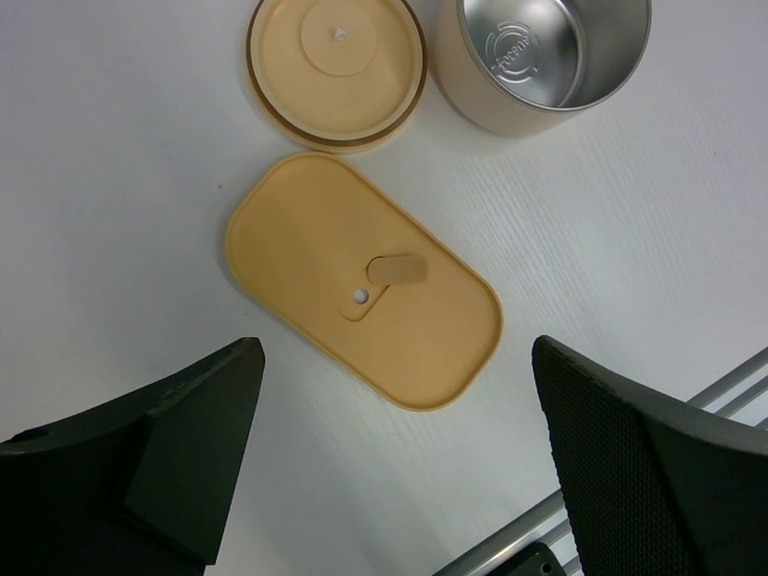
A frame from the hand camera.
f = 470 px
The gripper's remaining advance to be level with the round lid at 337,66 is 21.1 centimeters.
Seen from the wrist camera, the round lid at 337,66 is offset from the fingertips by 3.6 centimeters left.
